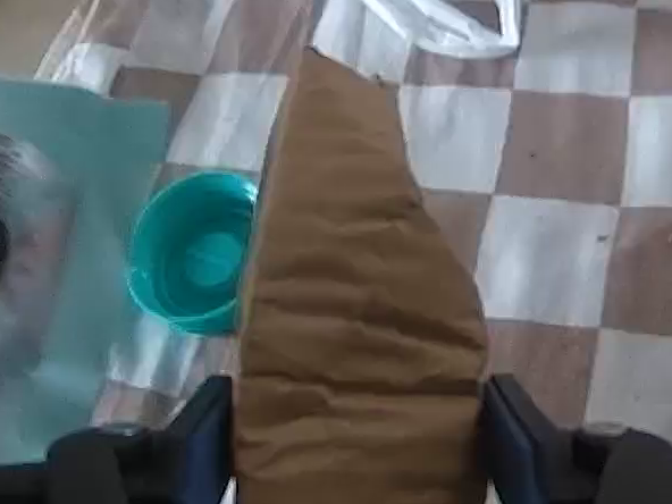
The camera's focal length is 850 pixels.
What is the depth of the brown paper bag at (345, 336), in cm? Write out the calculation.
Actual span ≈ 3.7 cm
Opposite edges: (237, 333), (488, 340)
Span in pixels = √((488 − 237)² + (340 − 333)²) = 251 px
Depth = focal length × actual span / span in pixels = 850 × 3.7 / 251 = 12.5 cm
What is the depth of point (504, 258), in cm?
23.0
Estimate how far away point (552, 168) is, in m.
0.242
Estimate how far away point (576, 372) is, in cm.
20.7
